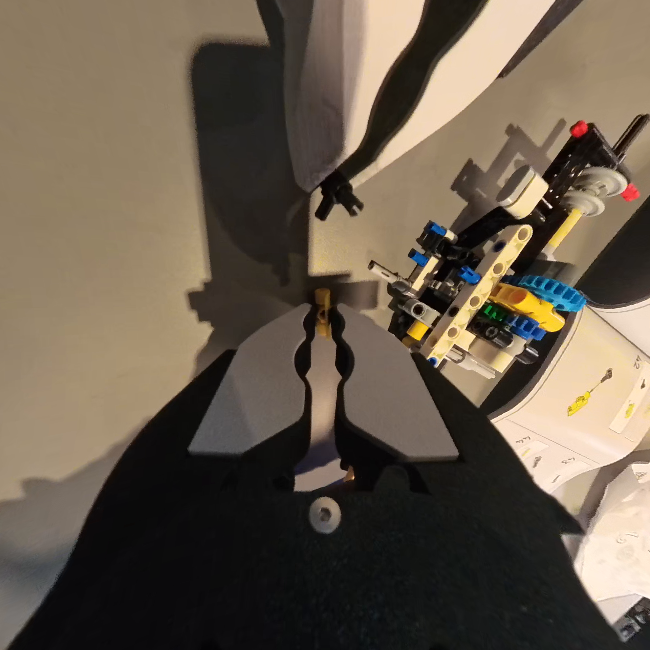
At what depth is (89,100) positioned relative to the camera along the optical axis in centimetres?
10.4

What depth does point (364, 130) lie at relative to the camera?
0.07m

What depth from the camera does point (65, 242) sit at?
0.12 m

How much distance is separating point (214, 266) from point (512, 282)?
136 millimetres

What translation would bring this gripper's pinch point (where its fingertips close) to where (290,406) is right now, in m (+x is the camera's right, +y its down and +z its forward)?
(-0.009, 0.031, -0.069)

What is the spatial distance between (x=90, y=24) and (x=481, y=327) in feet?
0.61

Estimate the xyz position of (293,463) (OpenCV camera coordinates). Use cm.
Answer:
(-0.9, 3.8, 7.5)

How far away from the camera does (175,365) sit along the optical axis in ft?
0.47

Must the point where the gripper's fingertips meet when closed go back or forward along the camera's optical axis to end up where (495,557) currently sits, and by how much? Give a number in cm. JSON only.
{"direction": "back", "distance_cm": 9.9}

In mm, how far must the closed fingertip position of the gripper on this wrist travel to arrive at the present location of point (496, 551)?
113

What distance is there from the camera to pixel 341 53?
0.06 metres

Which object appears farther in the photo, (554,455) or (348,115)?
(554,455)

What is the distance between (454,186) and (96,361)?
0.659 feet

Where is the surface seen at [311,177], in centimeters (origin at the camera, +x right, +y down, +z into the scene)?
(-0.4, -4.5, 8.3)

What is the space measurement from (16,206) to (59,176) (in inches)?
0.85

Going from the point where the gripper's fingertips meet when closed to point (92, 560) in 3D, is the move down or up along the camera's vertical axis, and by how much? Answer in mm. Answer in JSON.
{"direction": "down", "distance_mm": 49}

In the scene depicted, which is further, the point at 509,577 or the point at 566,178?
the point at 566,178

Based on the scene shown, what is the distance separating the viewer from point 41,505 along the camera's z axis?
15.8cm

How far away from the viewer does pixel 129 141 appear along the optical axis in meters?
0.11

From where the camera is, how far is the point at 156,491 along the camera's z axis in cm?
5.6

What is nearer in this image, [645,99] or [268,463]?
[268,463]

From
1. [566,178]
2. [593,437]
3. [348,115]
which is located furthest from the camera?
[593,437]

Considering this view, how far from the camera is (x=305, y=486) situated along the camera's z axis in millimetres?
190

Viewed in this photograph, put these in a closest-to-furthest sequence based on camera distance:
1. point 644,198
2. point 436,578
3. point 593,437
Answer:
point 436,578, point 644,198, point 593,437

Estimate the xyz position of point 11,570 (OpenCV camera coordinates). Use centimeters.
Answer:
(-19.4, 15.2, 16.9)

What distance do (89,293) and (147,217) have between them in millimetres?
45

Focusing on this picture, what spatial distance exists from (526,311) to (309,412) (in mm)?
94
